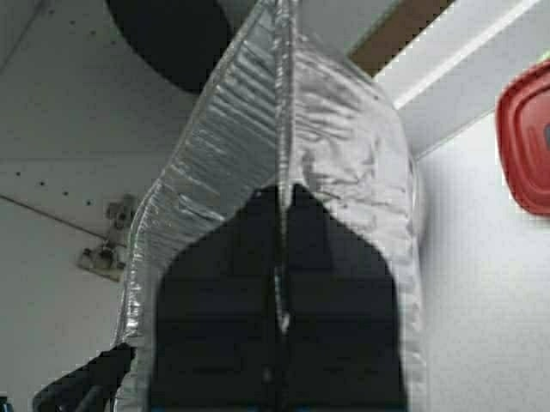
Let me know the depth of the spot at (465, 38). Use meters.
Around 0.599 meters.
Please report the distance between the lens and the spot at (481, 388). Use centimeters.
Around 46.2 centimeters.
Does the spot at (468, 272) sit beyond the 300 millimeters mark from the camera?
Yes.
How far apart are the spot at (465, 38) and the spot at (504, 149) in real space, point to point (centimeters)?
Around 15.0 centimeters.
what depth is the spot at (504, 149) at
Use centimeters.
Around 52.1 centimeters.
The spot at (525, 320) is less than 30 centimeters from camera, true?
No.
